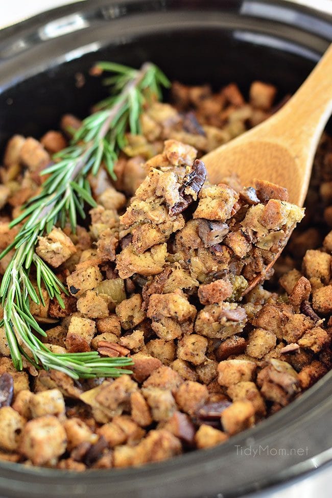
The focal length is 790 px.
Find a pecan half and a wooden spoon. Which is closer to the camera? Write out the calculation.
Pecan half: at (190, 187), depth ≈ 36.5 cm
Wooden spoon: at (281, 142), depth ≈ 42.2 cm
Comparison: 36.5 < 42.2
Closer: pecan half
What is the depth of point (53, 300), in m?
0.384
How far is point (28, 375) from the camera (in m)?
0.362
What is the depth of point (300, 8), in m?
0.459
